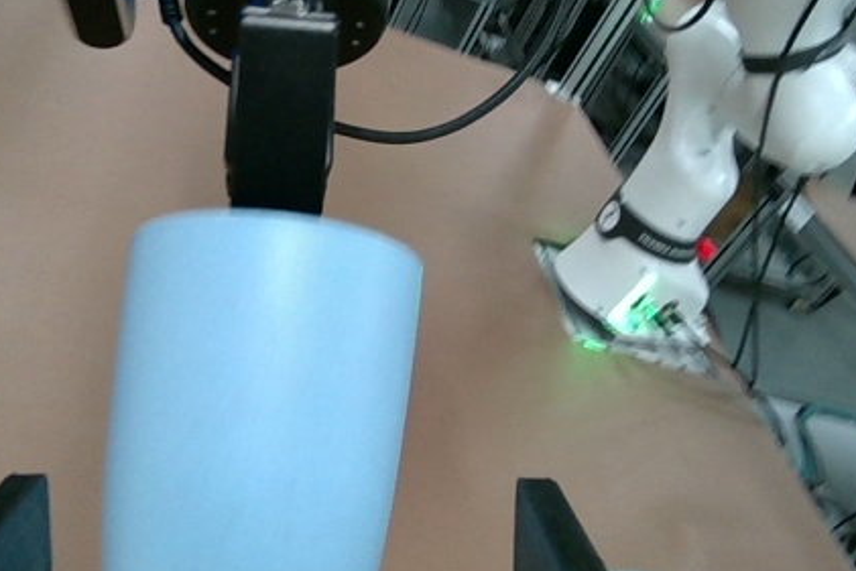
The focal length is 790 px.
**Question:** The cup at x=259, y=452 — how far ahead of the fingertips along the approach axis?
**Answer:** 2.4 centimetres

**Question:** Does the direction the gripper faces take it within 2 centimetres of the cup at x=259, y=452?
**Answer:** Yes

